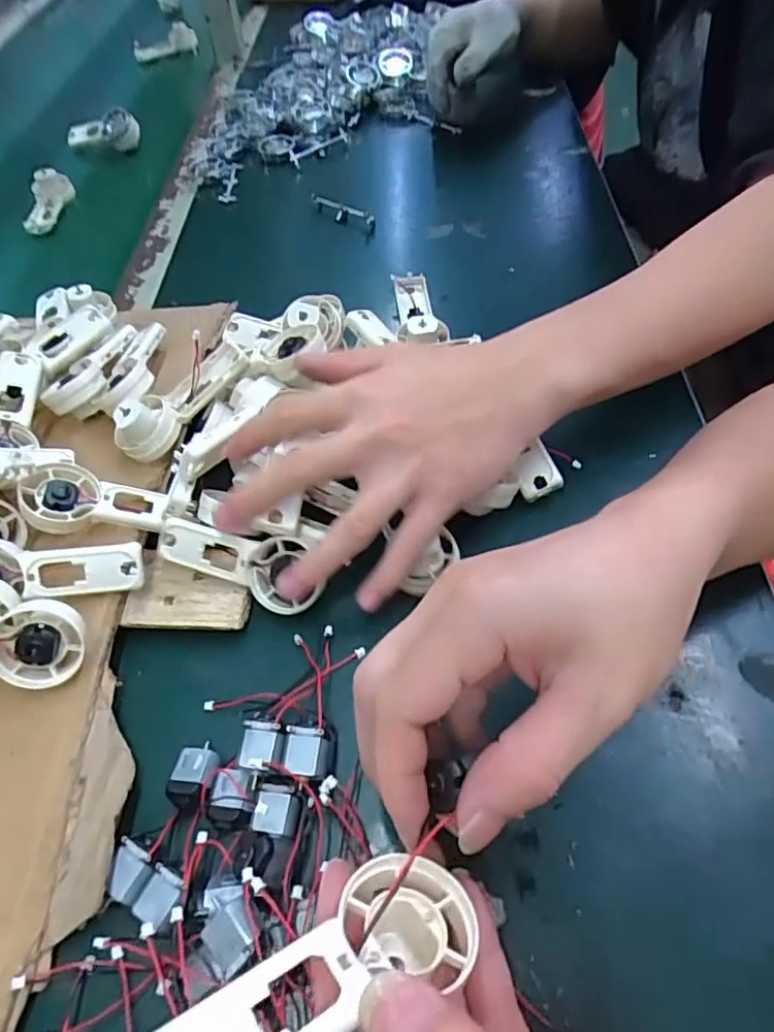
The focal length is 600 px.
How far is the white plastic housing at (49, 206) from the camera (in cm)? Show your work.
Endpoints: (53, 168), (39, 236)
True span ≈ 7.0 cm
Span in the image = √((53 - 39)² + (236 - 168)²) = 69 px
Distance from the camera = focal length · true span / span in the image = 600 · 7.0 / 69 = 60.9 cm
